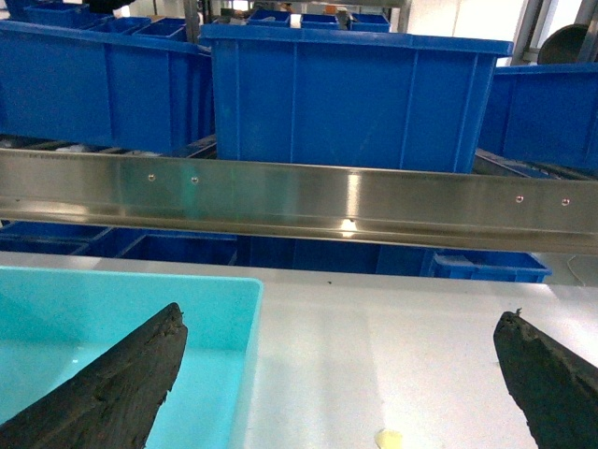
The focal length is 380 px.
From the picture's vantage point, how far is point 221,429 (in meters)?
0.35

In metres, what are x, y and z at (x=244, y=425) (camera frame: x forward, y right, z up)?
(0.350, -0.058, -0.179)

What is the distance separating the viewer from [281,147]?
47.5 centimetres

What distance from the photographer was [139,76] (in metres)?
0.58

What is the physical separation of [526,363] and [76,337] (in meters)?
0.46

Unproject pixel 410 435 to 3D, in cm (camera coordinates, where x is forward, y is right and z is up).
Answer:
(34.9, 9.6, -18.8)

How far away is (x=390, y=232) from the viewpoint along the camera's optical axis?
0.51 m

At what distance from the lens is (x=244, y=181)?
0.48 m

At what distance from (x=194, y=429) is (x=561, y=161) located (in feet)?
2.38

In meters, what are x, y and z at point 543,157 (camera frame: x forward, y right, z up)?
(0.709, 0.445, 0.141)

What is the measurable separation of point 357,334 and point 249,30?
0.37 metres

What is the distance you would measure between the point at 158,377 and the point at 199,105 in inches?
24.58

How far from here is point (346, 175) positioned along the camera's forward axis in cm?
47.1

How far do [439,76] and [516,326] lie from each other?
0.42 meters

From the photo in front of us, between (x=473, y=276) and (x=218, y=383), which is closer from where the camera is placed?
(x=218, y=383)

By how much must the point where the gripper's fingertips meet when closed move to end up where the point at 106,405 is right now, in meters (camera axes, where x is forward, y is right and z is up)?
(-0.034, -0.045, -0.008)

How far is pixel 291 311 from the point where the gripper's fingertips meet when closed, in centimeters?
40.1

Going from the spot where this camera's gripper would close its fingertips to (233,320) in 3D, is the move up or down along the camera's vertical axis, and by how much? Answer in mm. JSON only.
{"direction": "down", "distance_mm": 72}

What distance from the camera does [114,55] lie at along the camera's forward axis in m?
0.57

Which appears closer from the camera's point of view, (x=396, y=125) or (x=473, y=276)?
(x=396, y=125)

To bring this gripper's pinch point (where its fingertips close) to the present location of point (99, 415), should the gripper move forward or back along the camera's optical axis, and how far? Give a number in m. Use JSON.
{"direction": "back", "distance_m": 0.036}

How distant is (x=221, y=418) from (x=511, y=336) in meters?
0.33

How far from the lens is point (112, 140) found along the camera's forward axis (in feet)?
2.07

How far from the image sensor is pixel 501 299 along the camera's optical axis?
0.54 meters

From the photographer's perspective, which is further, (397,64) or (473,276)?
(473,276)
